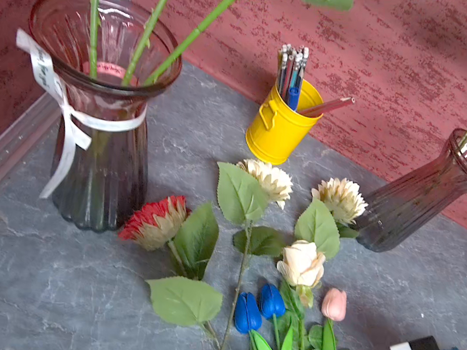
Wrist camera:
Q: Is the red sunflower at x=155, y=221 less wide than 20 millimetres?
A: No
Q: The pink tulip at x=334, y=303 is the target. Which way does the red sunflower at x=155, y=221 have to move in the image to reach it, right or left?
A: right
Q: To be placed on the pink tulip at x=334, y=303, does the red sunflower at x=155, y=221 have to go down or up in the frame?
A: down
